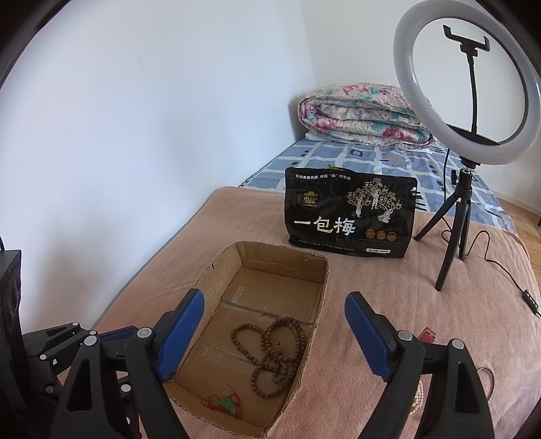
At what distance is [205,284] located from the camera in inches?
11.98

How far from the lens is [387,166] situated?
68.9cm

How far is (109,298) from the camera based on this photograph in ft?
1.179

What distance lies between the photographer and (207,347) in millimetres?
265

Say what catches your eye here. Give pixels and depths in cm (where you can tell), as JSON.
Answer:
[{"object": "black snack bag", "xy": [350, 216], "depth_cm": 34.9}, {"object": "open cardboard box", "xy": [270, 290], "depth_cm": 33.4}, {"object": "tripod", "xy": [466, 162]}, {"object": "brown wooden bead necklace", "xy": [274, 358]}]

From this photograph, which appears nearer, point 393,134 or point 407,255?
point 407,255

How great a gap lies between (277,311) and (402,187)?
0.929 ft

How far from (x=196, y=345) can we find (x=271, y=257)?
0.188 metres

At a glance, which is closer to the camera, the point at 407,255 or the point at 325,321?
the point at 325,321

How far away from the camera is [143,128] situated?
0.360m

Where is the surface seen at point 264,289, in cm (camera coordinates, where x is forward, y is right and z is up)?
(33.6, -1.2, -9.1)

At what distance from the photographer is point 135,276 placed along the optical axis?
0.421 meters

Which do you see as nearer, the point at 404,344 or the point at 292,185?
the point at 404,344

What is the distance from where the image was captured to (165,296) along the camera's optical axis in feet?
1.161

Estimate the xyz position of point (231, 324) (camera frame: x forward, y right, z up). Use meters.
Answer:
(0.293, -0.062, -0.139)

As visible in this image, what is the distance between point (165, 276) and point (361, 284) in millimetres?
387

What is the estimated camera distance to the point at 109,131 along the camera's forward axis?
0.947 feet

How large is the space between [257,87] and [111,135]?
601 millimetres
